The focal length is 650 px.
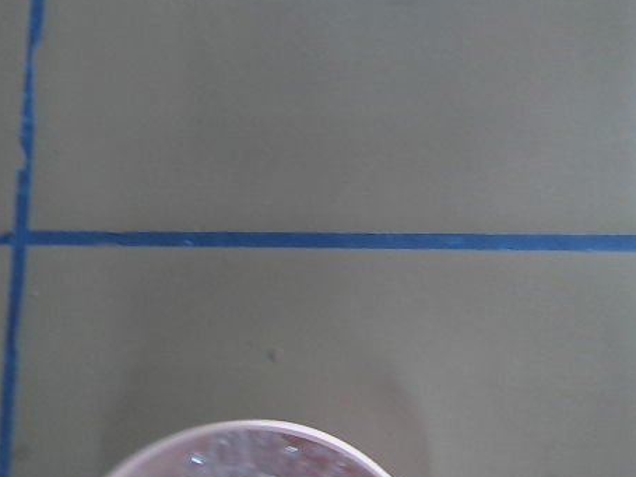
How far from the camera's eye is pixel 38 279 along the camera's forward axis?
41.2cm

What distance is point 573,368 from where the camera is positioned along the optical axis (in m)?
0.411

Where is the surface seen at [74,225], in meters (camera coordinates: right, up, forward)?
(-0.156, 0.008, 0.413)

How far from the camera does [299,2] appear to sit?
0.411 m

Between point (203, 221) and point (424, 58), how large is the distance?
6.94 inches

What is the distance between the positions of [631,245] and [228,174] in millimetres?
257

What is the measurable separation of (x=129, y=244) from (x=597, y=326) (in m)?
0.300

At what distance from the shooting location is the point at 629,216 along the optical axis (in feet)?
1.342

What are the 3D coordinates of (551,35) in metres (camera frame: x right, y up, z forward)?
(0.149, 0.129, 0.409)

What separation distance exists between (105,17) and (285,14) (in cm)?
11.8

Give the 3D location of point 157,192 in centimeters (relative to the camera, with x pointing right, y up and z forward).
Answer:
(-10.3, 3.0, 41.3)

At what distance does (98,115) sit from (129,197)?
0.058m

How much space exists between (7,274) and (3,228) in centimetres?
3.0

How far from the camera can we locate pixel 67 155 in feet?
1.358

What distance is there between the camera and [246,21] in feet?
1.350

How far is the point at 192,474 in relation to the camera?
1.216 ft

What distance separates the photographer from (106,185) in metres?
0.413

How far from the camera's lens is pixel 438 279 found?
0.411 metres
